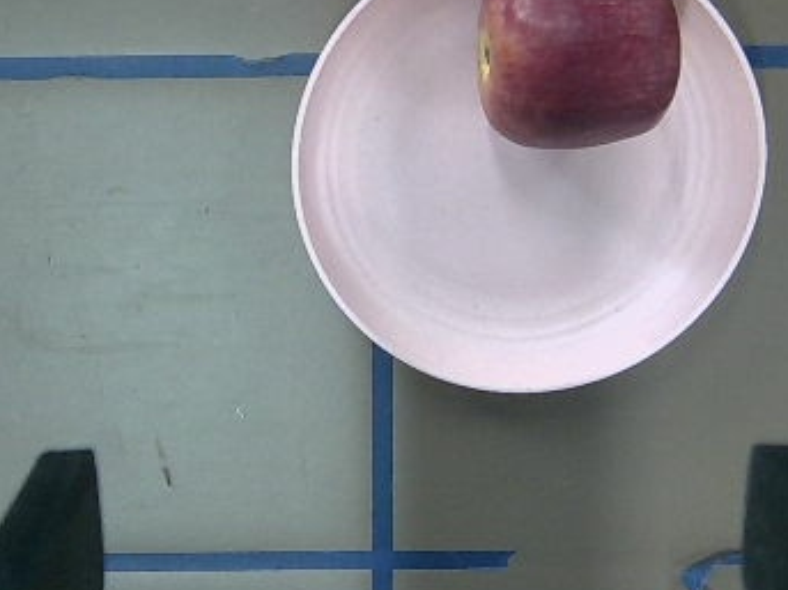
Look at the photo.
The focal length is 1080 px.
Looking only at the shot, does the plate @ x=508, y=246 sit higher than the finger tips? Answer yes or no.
yes
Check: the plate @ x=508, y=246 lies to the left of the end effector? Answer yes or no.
no
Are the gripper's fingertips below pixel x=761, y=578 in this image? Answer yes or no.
no
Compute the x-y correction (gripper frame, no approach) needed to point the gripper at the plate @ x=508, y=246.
right 5.4 cm, down 3.9 cm
